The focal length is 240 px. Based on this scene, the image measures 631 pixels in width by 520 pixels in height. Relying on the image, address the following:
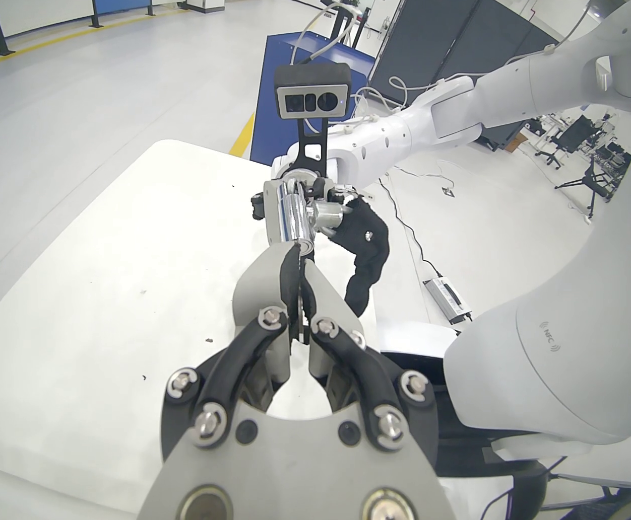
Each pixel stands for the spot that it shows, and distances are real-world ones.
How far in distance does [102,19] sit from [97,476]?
5212 mm

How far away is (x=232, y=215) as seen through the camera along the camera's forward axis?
20.79 inches

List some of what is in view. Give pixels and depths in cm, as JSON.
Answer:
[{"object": "blue cabinet", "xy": [276, 137], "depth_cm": 109.6}]

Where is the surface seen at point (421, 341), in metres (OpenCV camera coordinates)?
(0.345, 0.265, 0.801)

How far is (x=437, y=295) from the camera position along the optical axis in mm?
1434

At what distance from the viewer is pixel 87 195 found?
114.9 cm

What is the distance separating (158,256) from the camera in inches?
16.05

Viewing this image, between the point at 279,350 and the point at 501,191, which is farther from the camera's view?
the point at 501,191

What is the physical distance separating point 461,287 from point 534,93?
155.2 centimetres

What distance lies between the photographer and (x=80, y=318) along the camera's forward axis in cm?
30.7

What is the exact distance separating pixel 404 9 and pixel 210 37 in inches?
110.65

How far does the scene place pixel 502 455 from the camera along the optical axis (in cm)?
39.9

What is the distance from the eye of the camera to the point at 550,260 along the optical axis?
7.595 feet

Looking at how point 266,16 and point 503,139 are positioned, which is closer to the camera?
point 503,139

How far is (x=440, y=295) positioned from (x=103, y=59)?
375.0cm

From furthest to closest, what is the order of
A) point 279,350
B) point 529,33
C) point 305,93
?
1. point 529,33
2. point 305,93
3. point 279,350

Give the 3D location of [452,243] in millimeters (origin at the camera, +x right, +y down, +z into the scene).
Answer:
(1087, -132, 1958)

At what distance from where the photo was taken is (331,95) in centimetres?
21.2
